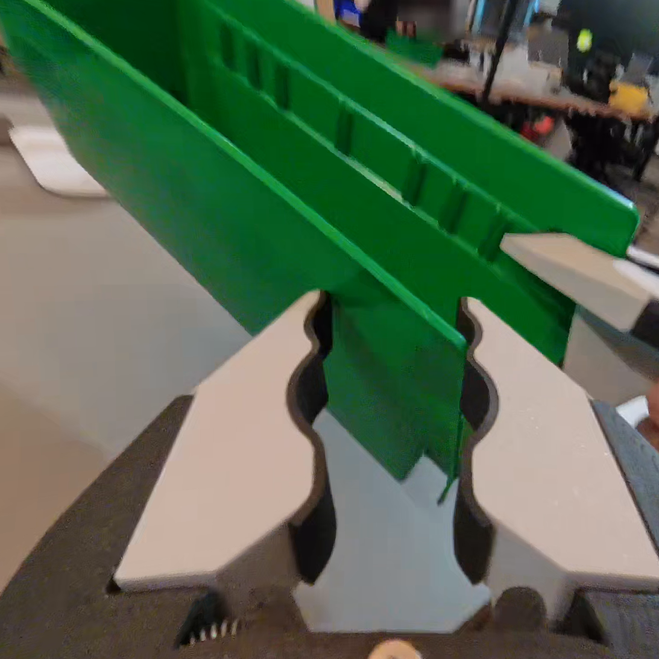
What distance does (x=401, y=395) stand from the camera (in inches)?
5.94

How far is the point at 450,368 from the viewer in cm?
12.4

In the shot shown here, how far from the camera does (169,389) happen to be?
302mm

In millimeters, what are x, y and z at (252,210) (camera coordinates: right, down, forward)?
(-22, -37, 158)

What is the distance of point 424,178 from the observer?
0.687ft

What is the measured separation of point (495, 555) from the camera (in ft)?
0.22

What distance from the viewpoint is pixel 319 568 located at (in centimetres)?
7.6

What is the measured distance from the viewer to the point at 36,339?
32.1 cm

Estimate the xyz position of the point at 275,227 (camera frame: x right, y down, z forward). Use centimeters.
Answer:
(-1.4, -3.1, 15.3)

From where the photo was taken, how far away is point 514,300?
0.658ft

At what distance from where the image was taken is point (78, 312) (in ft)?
1.14
